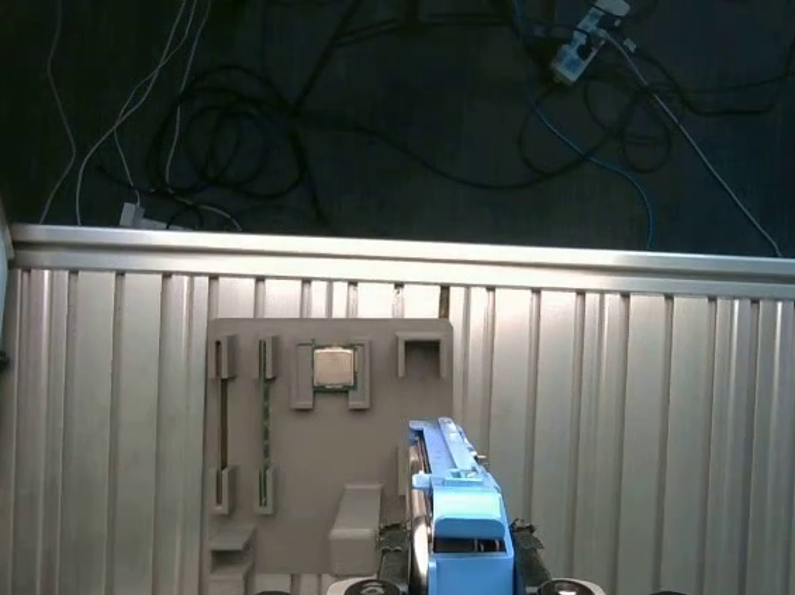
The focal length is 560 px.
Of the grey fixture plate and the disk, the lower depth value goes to the disk.
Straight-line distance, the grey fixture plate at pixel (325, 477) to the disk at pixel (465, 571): 360 millimeters.
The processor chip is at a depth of 460 millimeters.
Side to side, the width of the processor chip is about 33 millimeters.
